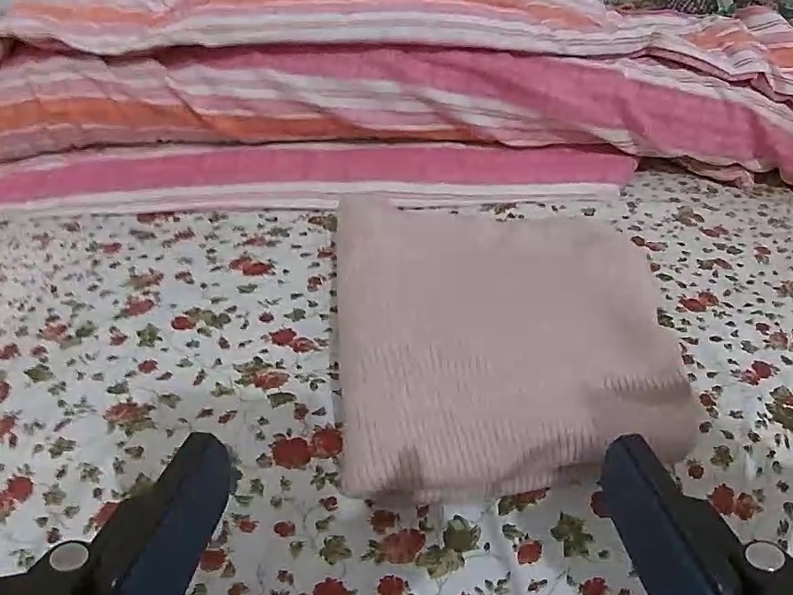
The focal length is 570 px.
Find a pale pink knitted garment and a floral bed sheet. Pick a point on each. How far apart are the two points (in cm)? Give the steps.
Pale pink knitted garment: pixel (488, 353), depth: about 31.7 cm
Floral bed sheet: pixel (59, 390), depth: about 32.9 cm
Gap in the image plane: about 28.8 cm
Depth gap = 32.9 - 31.7 = 1.2 cm
Distance = sqrt(gap in the image plane^2 + depth gap^2) = sqrt(28.8^2 + 1.2^2) = 28.8 cm
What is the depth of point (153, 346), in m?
0.37
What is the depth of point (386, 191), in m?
0.56
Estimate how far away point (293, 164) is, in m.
0.58
